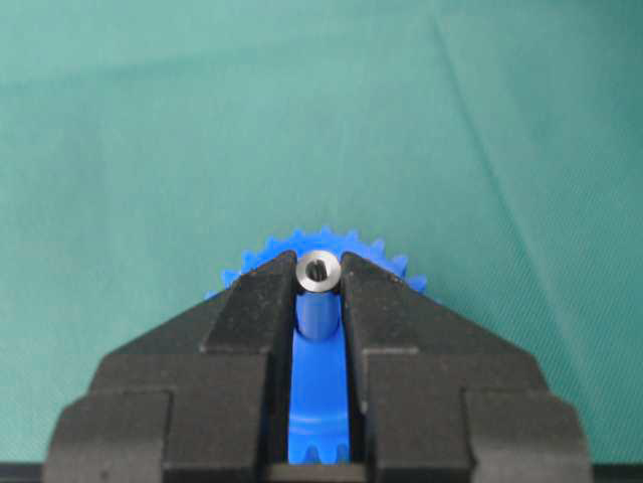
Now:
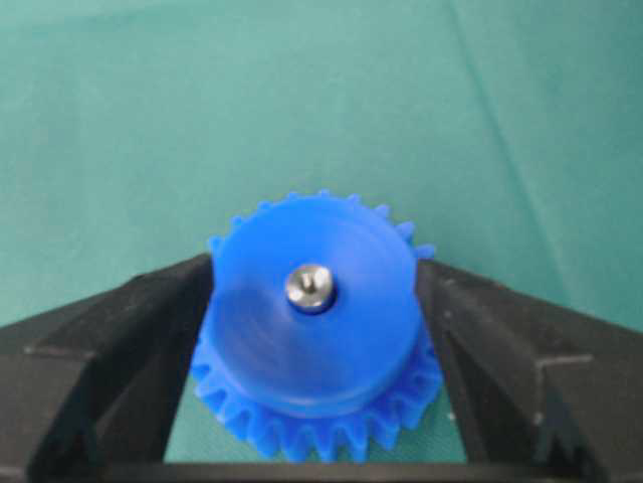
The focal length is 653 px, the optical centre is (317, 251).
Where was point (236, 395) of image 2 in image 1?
hidden
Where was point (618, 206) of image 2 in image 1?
[602, 242]
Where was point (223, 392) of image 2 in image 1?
hidden
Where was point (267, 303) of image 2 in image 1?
hidden
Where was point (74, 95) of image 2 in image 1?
[99, 138]
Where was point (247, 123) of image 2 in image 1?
[258, 164]
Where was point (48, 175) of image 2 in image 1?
[74, 213]
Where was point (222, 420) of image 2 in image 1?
hidden
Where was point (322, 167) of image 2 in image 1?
[327, 206]
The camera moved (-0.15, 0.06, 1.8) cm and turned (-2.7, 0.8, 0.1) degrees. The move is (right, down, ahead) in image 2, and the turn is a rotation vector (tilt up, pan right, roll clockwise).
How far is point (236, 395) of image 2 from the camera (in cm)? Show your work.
In image 1: hidden, so can't triangulate
Depth by eye ≈ 17.3 cm
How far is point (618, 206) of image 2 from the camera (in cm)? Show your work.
In image 1: (602, 242)
Lens distortion: small
Corrected for the turn = (602, 242) rotated by (2.7, -0.8, -0.1) degrees = (592, 211)
Parallax in x = 592 − 618 = -26 px
Pixels from centre = 592 − 317 = 275 px
Depth = (focal length × move right − pixels from centre × move ahead) / parallax = (653 × (-0.15) − 275 × 1.8) / (-26) = (-97.95 − 495) / (-26) = -592.95 / (-26) = 22.8 cm
